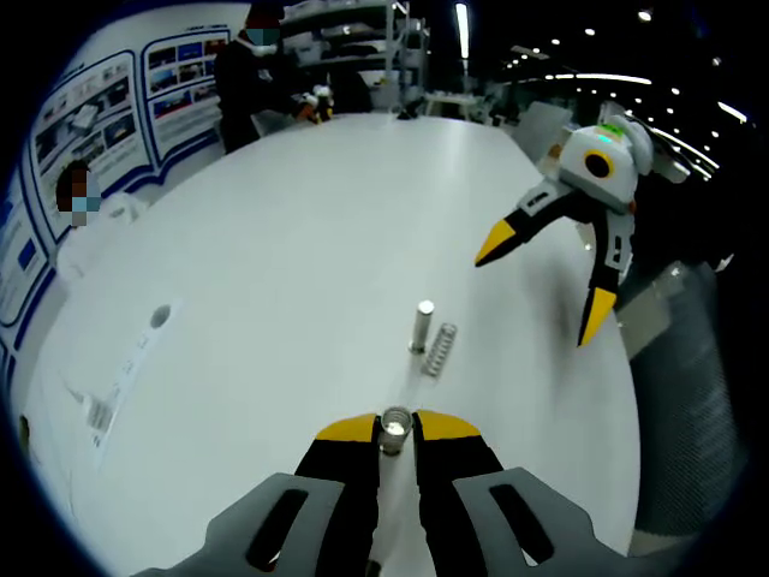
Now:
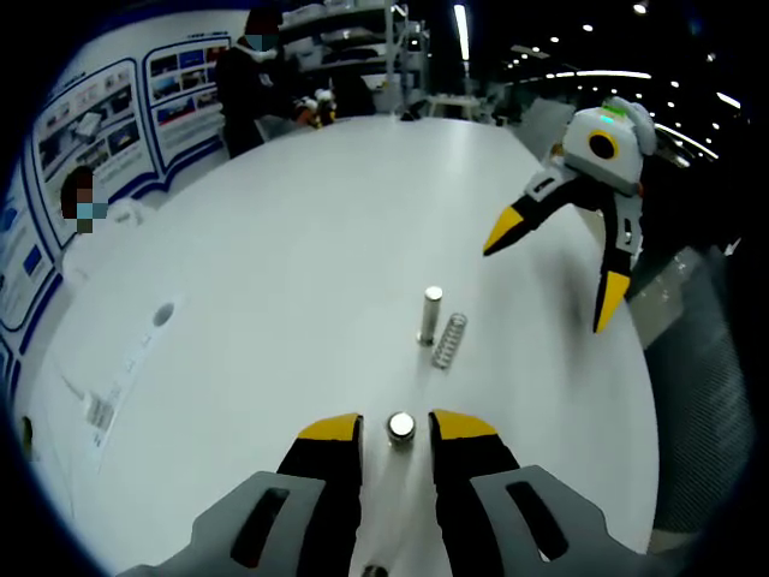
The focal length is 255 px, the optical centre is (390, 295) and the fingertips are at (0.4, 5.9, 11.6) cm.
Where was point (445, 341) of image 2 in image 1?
[436, 350]
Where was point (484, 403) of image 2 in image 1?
[472, 409]
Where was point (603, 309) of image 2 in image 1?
[589, 324]
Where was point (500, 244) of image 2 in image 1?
[492, 256]
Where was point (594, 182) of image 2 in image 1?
[587, 198]
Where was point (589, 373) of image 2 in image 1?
[574, 383]
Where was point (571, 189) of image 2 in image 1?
[564, 203]
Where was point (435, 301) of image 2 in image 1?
[427, 314]
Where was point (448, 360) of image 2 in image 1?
[439, 367]
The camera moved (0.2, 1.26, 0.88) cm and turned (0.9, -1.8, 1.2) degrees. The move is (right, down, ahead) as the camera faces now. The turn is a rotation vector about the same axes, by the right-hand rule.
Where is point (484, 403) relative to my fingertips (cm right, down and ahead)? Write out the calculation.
Same point in image 1: (472, 409)
Lens distortion: too large to triangulate
Estimated depth ≈ 17.6 cm
Right of the camera ≈ 7.3 cm
Down from the camera ≈ 8.4 cm
From the fingertips = (right, down, depth) − fingertips = (7.3, 8.4, 17.6) − (0.4, 5.9, 11.6) = (6.9, 2.5, 6.0) cm
Between the fingers? no
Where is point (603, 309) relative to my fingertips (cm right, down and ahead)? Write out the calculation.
Same point in image 1: (589, 324)
Lens distortion: too large to triangulate
Estimated depth ≈ 14.3 cm
Right of the camera ≈ 16.1 cm
Down from the camera ≈ 1.1 cm
From the fingertips = (right, down, depth) − fingertips = (16.1, 1.1, 14.3) − (0.4, 5.9, 11.6) = (15.7, -4.8, 2.7) cm
Between the fingers? no
